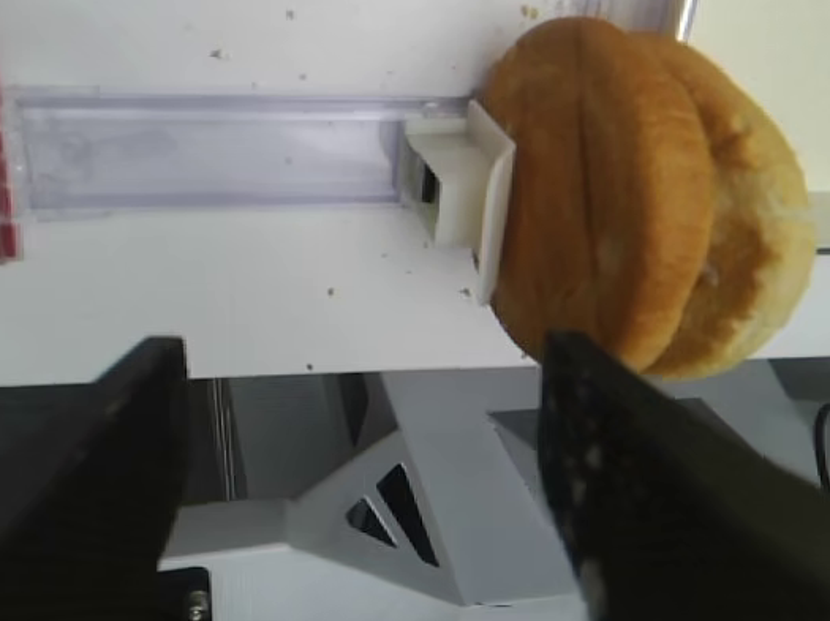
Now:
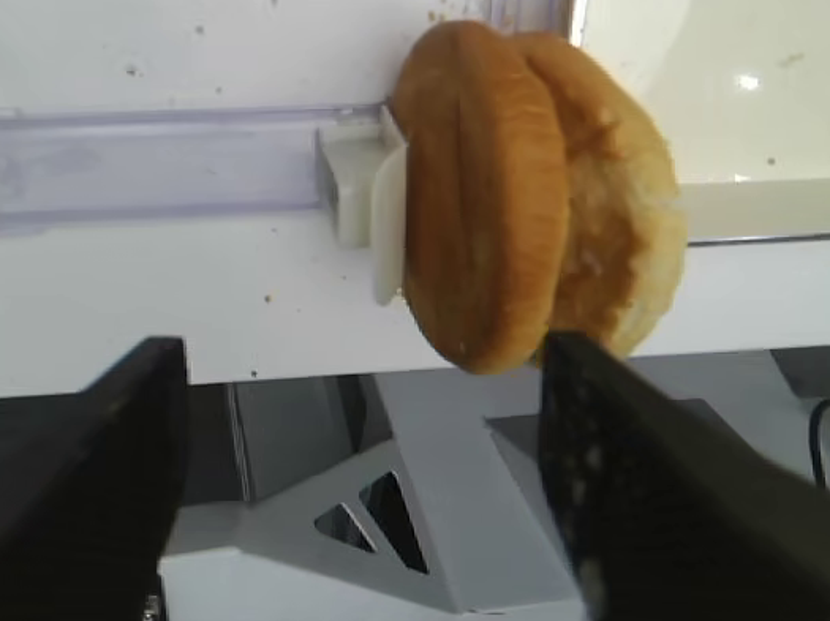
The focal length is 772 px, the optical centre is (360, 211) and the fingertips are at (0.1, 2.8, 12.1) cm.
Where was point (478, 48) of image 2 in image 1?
[609, 47]
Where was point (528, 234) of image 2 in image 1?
[673, 244]
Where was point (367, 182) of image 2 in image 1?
[478, 180]
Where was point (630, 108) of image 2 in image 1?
[758, 115]
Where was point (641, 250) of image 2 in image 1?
[768, 262]
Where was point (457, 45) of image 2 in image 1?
[582, 42]
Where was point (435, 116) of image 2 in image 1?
[549, 114]
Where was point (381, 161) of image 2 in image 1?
[494, 159]
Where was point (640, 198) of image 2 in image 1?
[772, 209]
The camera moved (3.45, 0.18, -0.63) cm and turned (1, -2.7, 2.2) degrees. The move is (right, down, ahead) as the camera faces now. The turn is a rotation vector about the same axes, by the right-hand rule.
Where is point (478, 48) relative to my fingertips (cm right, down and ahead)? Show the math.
Match in image 1: (609, 47)
Lens distortion: small
Without the rotation = (609, 47) rotated by (-1, 2.7, -2.2) degrees = (642, 48)
Parallax in x = 642 − 478 = 164 px
Pixels from centre = 642 − 360 = 282 px
Depth = (focal length × move right − pixels from centre × move ahead) ÷ parallax = (772 × 3.45 − 282 × (-0.63)) ÷ 164 = (2663.4 − (-177.66)) ÷ 164 = 2841.06 ÷ 164 = 17.3 cm
Right of the camera = (x − centre x) × depth ÷ focal length = (478 − 360) × 17.3 ÷ 772 = 2.6 cm
Down from the camera = (y − centre y) × depth ÷ focal length = (48 − 211) × 17.3 ÷ 772 = -3.7 cm
From the fingertips = (right, down, depth) − fingertips = (2.6, -3.7, 17.3) − (0.1, 2.8, 12.1) = (2.5, -6.5, 5.2) cm
Would the fingertips close on that exact spot? no
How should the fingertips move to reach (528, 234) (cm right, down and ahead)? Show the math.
Match in image 1: (673, 244)
Lens distortion: small
Without the rotation = (673, 244) rotated by (-1, 2.7, -2.2) degrees = (718, 245)
Parallax in x = 718 − 528 = 190 px
Pixels from centre = 718 − 360 = 358 px
Depth = (focal length × move right − pixels from centre × move ahead) ÷ parallax = (772 × 3.45 − 358 × (-0.63)) ÷ 190 = (2663.4 − (-225.54)) ÷ 190 = 2888.94 ÷ 190 = 15.2 cm
Right of the camera = (x − centre x) × depth ÷ focal length = (528 − 360) × 15.2 ÷ 772 = 3.3 cm
Down from the camera = (y − centre y) × depth ÷ focal length = (234 − 211) × 15.2 ÷ 772 = 0.5 cm
From the fingertips = (right, down, depth) − fingertips = (3.3, 0.5, 15.2) − (0.1, 2.8, 12.1) = (3.2, -2.3, 3.1) cm
Would the fingertips close on that exact spot? no
